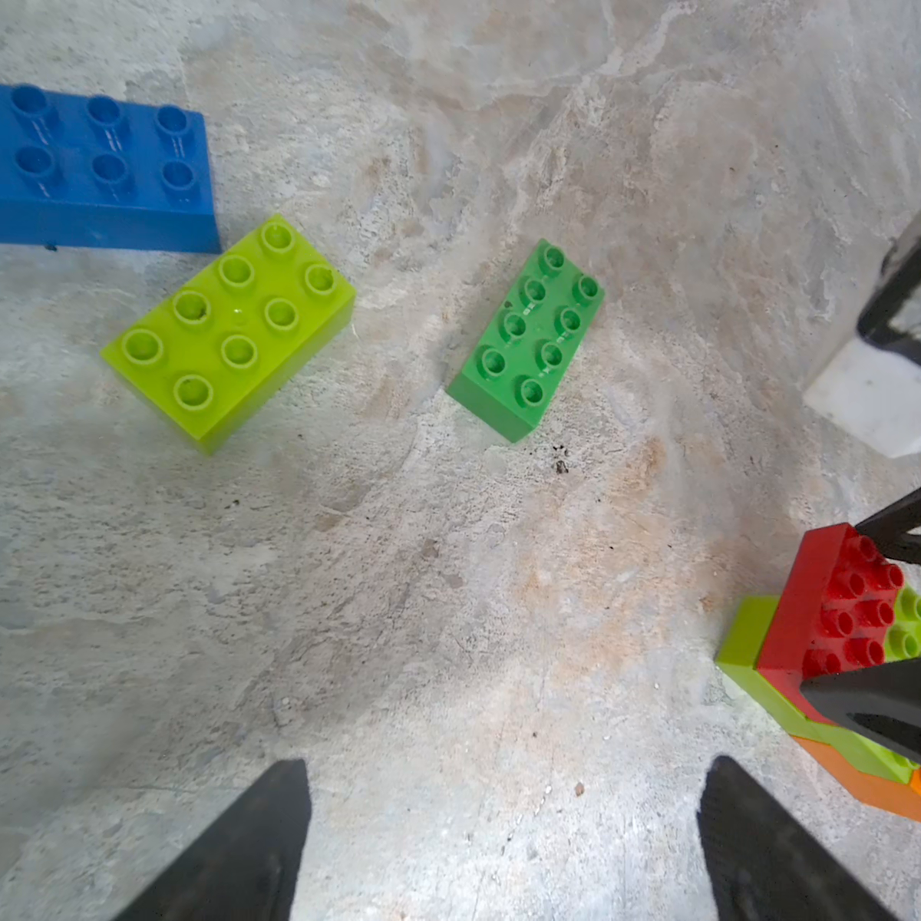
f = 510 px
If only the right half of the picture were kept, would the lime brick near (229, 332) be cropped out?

Yes

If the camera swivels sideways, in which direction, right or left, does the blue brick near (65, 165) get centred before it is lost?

Left

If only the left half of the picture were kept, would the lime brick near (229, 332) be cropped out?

No

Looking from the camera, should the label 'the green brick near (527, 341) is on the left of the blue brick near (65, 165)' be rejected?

Yes

